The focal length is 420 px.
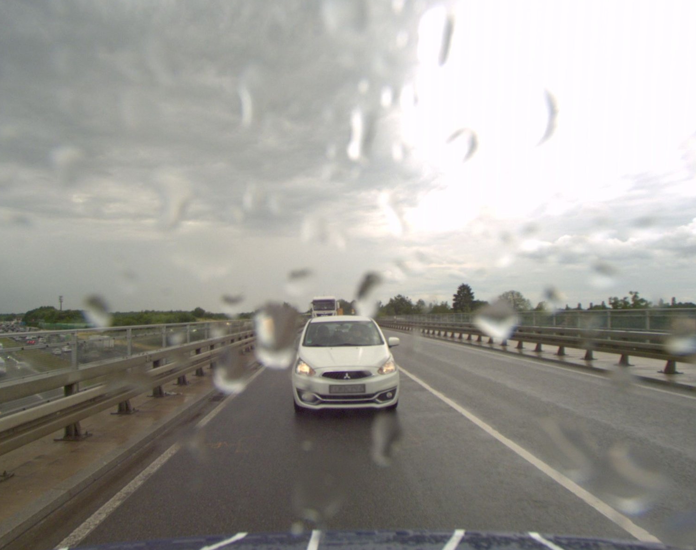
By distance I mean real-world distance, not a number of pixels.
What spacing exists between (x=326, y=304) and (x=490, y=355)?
29.3 meters

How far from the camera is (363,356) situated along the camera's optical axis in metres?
6.97

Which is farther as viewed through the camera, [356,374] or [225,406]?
[225,406]

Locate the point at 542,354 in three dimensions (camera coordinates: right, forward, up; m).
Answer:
(6.28, 14.09, -2.63)

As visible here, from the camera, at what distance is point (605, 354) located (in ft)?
34.9

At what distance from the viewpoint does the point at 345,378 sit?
20.9 feet

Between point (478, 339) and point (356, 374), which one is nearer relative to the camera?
point (356, 374)

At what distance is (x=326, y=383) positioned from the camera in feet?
19.1

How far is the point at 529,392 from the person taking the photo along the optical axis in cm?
830

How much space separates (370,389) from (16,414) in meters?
4.39

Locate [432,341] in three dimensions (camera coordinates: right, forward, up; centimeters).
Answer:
(445, 2274, -359)

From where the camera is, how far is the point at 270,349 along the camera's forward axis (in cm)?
1872

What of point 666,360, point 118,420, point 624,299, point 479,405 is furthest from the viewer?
point 624,299

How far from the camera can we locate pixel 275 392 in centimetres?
884

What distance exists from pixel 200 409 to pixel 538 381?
7.32 metres

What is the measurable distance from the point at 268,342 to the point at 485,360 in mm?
12859

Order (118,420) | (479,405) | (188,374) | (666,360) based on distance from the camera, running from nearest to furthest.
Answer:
1. (118,420)
2. (479,405)
3. (188,374)
4. (666,360)

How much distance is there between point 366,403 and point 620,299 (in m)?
61.8

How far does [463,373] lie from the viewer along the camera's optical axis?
35.6 feet

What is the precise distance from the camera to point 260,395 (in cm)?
843

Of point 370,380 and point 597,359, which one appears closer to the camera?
point 370,380

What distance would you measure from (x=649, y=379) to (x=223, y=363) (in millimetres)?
10663

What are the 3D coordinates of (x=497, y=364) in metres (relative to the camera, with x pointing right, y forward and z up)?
(4.32, 12.46, -2.64)
